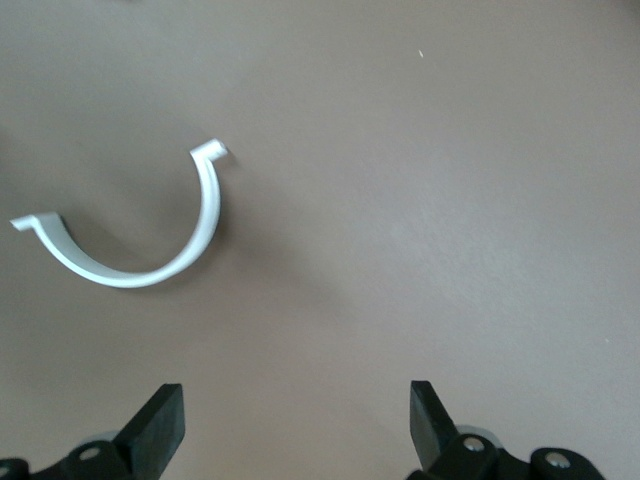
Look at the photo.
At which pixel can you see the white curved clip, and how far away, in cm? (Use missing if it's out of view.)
(130, 280), 34.6 cm
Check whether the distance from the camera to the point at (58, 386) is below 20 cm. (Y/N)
N
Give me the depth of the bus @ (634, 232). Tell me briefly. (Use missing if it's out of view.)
missing
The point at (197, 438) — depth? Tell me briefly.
Approximately 38.3 cm.
